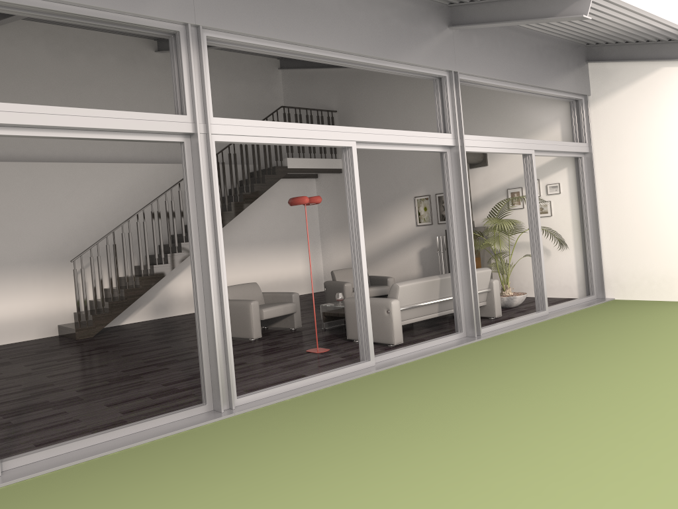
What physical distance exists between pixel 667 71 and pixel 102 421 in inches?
318

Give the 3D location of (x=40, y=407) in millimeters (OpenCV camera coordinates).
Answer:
(-2706, 1591, 5323)

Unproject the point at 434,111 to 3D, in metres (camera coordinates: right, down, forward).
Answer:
(1.81, -2.27, 11.11)

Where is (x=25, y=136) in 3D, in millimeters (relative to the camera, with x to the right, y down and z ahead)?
(-2096, -638, 3922)

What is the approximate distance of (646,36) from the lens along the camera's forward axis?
7773 millimetres

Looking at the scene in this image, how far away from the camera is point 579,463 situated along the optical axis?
314cm

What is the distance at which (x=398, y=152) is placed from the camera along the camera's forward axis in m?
11.9

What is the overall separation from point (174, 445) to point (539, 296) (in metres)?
5.45

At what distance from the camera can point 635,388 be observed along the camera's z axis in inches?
172

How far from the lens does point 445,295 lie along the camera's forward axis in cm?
732

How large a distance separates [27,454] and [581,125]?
814 centimetres

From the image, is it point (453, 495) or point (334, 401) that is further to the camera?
point (334, 401)

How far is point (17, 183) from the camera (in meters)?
9.86

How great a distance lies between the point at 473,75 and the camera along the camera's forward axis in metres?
7.01

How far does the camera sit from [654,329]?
21.0 feet

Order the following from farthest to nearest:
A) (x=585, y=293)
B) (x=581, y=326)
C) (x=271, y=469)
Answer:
(x=585, y=293), (x=581, y=326), (x=271, y=469)

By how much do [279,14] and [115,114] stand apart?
70.3 inches

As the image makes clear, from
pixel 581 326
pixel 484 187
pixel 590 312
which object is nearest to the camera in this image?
pixel 581 326

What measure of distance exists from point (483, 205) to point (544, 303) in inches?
117

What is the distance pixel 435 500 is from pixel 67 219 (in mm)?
9265

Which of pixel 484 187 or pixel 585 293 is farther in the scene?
pixel 484 187

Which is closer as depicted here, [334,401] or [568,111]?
[334,401]

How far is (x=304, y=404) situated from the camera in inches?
184
